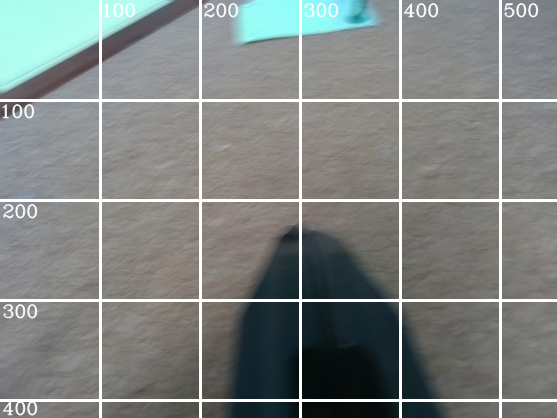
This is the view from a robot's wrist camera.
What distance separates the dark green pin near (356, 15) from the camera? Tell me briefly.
Maybe 19.0 cm.
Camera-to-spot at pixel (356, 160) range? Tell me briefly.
Maybe 12.8 cm.
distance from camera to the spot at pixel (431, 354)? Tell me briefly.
8.7 cm from the camera.
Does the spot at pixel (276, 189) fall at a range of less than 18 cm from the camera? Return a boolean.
true
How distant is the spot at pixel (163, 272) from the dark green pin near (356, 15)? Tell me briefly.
Just about 17.1 cm.
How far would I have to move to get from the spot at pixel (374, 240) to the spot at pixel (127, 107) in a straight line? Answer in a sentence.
That's roughly 13.0 cm.
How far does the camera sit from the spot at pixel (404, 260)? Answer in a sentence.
It's about 10.3 cm away.
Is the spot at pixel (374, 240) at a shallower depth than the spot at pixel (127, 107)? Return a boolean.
true
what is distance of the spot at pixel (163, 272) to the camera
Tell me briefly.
10.8 cm or so.
